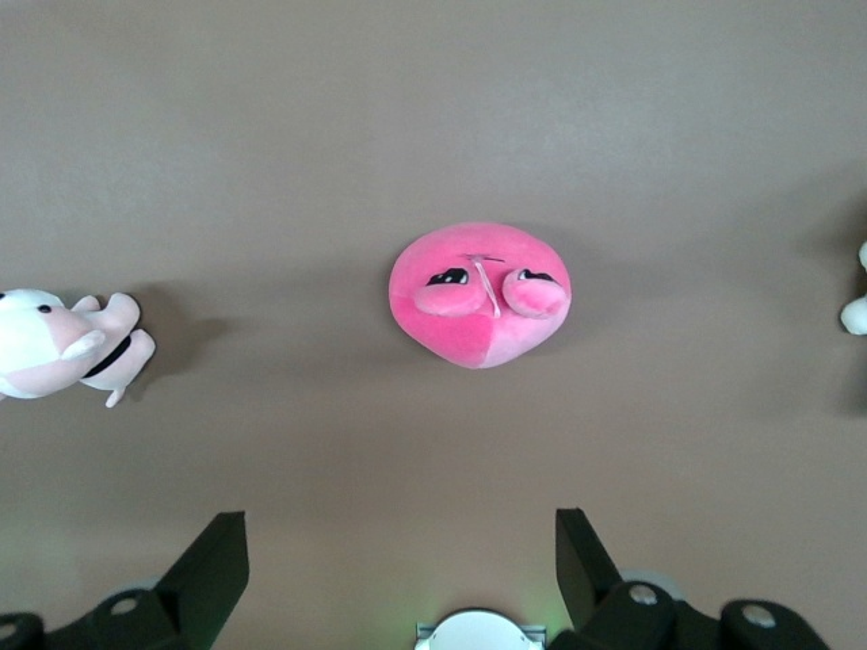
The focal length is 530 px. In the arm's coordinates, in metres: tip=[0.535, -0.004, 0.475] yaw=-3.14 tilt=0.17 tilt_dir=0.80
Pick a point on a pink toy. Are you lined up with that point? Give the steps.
Pink toy: pixel (480, 291)
Going straight down, the gripper lands at: (460, 318)
Gap right in the image ≈ 0.016 m
Gap up in the image ≈ 0.022 m
Image right, in the arm's axes = (cos(yaw), sin(yaw)) = (cos(-3.14), sin(-3.14)) = (-1.000, -0.002)
Image up, in the arm's axes = (-sin(yaw), cos(yaw)) = (0.002, -1.000)
Move = gap right · image right + gap up · image up = 0.016 · (-1.000, -0.002) + 0.022 · (0.002, -1.000) = (-0.016, -0.022) m
New position = tip + move = (0.535, -0.004) + (-0.016, -0.022) = (0.519, -0.026) m
Distance to move = √((-0.016)² + (-0.022)²) = 0.027 m
Lined up (within 0.02 m)? 0.027 ≥ 0.02, so no
